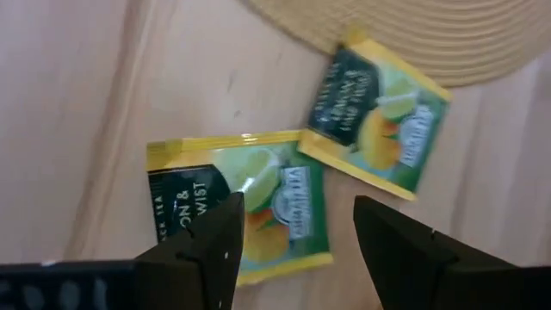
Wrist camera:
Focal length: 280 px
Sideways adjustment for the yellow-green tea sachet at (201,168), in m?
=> 0.042 left
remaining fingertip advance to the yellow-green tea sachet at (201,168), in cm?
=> 1.1
